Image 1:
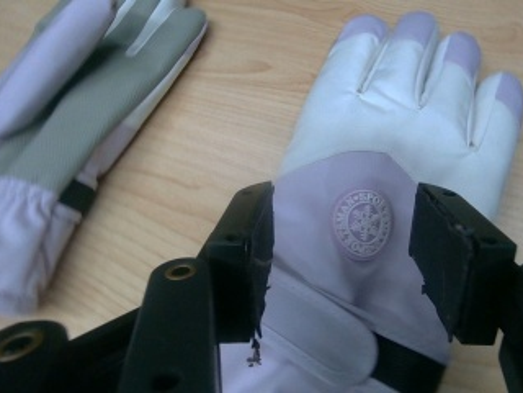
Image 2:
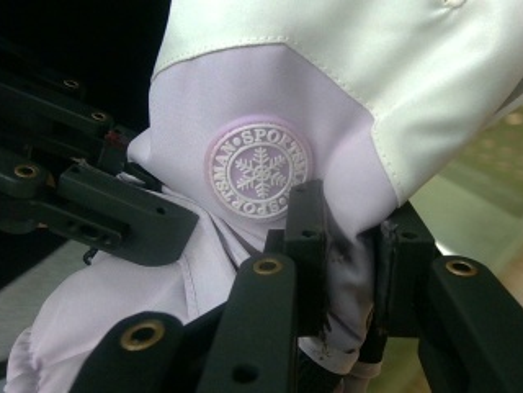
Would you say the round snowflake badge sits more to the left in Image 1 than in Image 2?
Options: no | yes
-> no
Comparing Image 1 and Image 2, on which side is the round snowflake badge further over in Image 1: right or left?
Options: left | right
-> right
